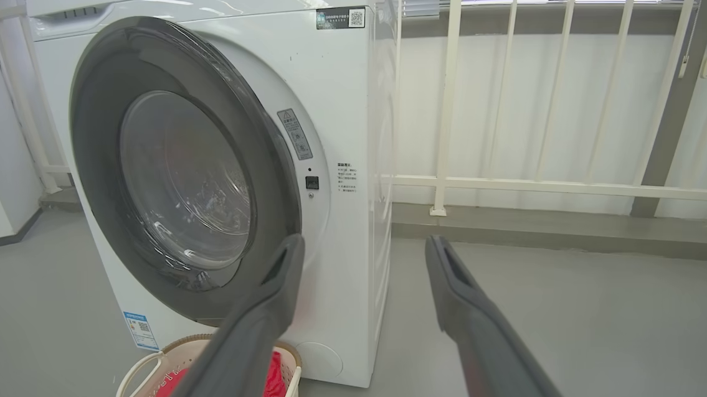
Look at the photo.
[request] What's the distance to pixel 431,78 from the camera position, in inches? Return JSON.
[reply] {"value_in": 47.5}
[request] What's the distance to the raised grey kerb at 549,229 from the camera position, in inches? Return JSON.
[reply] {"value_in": 47.8}
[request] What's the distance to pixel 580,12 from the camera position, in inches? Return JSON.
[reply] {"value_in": 41.2}
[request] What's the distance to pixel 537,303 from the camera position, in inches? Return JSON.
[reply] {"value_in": 35.3}
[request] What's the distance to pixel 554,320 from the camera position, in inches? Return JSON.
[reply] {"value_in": 32.3}
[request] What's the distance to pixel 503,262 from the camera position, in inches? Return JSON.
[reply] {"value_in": 44.4}
